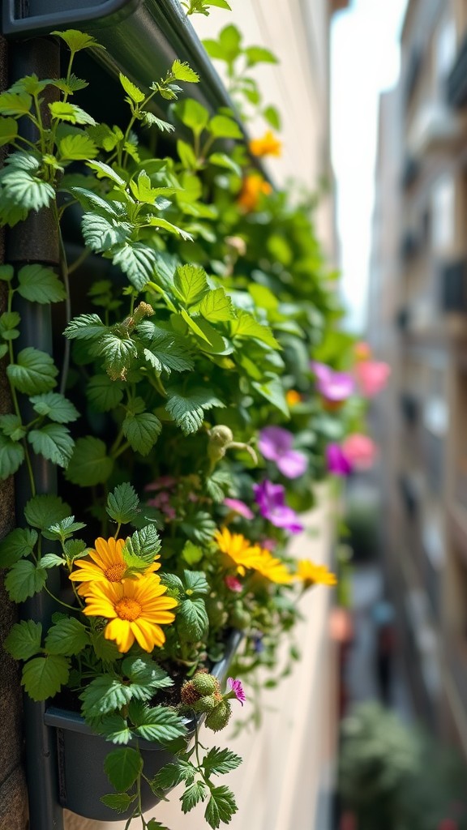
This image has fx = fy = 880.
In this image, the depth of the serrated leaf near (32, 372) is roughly 57.2 cm.
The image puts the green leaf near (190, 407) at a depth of 57.6 cm.
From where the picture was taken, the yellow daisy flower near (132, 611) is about 53.6 cm away.
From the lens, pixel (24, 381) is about 57.1 cm away.
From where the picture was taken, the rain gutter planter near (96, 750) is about 58.1 cm away.
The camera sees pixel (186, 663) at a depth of 63.2 cm.
